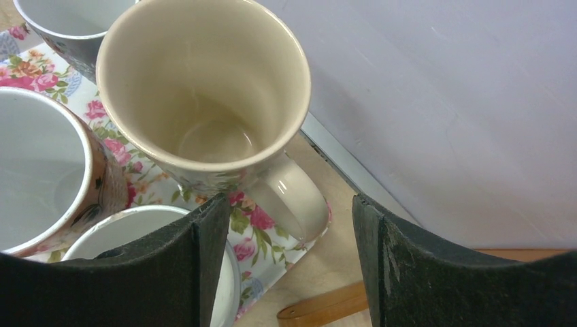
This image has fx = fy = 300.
Input: Measuring the gap starting at the cream printed cup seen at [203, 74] and ending at the gripper, which direction would the ruler point, from the camera's view, left or right?
Output: Right.
Input: If the camera pans left, does the floral tray seen at [35, 71] leave the frame later or earlier than whatever is at the centre right now?
Output: Later.
